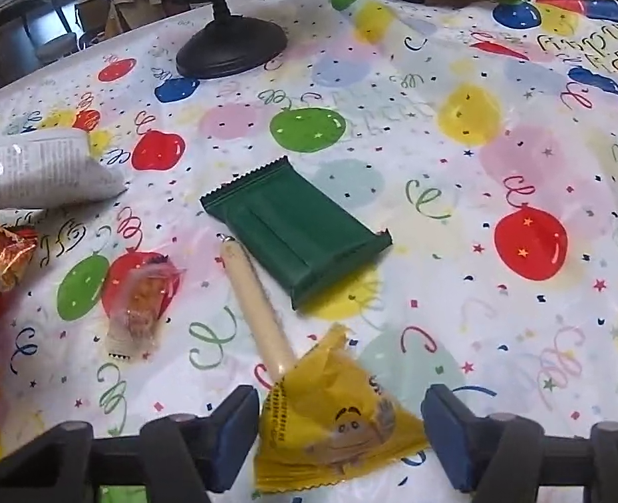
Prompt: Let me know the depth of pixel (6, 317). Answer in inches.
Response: ~9.3 inches

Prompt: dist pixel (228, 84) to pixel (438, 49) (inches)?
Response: ~6.2 inches

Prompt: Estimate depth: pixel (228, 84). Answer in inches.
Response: ~14.3 inches

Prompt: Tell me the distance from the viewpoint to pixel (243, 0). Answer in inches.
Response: ~20.0 inches

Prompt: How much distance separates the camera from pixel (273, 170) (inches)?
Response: ~10.4 inches

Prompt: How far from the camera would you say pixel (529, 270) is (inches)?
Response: ~8.0 inches

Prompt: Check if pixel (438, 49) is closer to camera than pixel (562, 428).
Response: no

